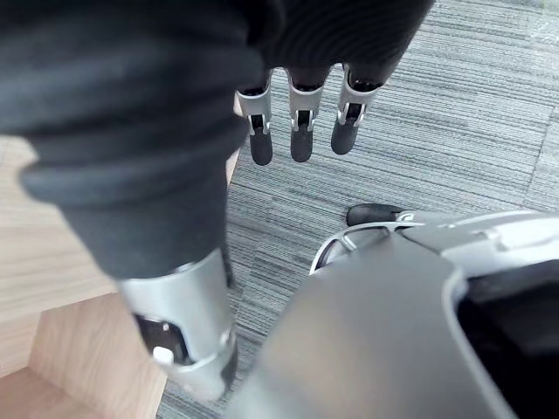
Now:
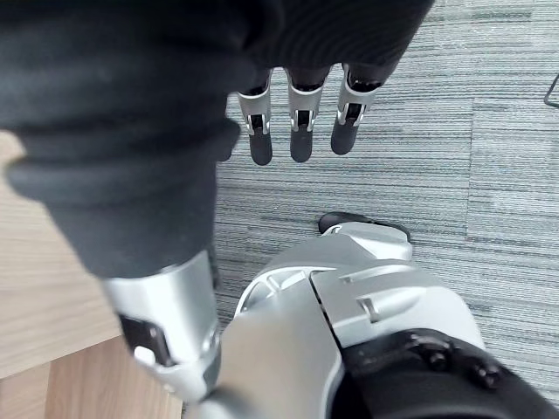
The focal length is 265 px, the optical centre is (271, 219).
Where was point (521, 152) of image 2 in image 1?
out of view
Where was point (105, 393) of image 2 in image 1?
[99, 333]
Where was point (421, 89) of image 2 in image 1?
[501, 83]
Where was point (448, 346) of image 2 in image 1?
out of view
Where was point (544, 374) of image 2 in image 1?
hidden
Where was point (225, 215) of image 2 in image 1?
[251, 179]
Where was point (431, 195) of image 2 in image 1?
[480, 204]
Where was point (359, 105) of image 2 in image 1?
on the gripper
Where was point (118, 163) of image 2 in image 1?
on the gripper
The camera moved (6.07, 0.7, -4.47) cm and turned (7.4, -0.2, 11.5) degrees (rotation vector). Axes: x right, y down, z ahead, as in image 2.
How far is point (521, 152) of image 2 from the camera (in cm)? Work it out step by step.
Match in image 1: out of view, so can't triangulate
Depth ≈ 52.1 cm
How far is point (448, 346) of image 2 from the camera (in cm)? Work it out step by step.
Match in image 1: out of view, so can't triangulate
Depth ≈ 9.1 cm
